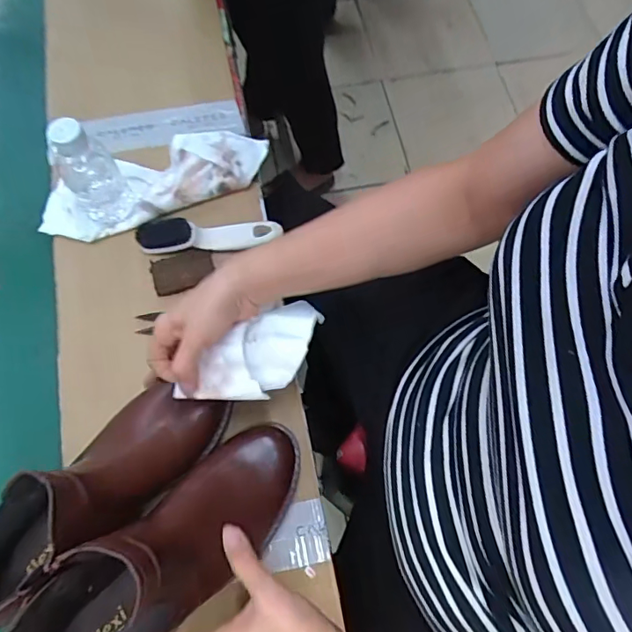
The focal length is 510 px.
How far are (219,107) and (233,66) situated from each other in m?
0.081

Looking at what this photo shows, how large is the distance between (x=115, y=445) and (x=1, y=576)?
170 millimetres

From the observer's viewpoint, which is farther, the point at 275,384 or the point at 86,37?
the point at 86,37

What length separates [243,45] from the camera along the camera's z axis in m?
1.080

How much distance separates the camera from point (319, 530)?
1.612ft

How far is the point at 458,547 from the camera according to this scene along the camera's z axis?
0.348m

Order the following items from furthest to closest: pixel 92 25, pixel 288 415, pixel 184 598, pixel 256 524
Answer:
pixel 92 25, pixel 288 415, pixel 256 524, pixel 184 598

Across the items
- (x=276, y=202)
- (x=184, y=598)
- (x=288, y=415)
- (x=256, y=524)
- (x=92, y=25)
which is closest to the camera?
(x=184, y=598)

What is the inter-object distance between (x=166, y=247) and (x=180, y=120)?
19.2cm

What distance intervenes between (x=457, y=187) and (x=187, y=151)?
1.133 ft

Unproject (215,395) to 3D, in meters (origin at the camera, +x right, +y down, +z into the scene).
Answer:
(-0.091, 0.072, 0.458)

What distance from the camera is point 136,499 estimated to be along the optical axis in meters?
0.417

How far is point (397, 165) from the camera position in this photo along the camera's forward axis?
154.6 cm

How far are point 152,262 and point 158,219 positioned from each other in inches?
2.23

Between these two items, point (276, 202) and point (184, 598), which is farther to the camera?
point (276, 202)

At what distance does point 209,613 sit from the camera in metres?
0.449

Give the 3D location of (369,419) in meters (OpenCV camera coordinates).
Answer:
(0.058, 0.112, 0.549)

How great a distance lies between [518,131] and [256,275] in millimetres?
231

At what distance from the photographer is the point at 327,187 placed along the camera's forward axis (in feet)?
4.780

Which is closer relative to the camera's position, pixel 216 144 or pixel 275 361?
pixel 275 361

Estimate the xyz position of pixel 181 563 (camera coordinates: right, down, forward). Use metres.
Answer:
(-0.109, 0.201, 0.409)

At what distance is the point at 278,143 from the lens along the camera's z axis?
59.79 inches

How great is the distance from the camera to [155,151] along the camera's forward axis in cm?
63.1
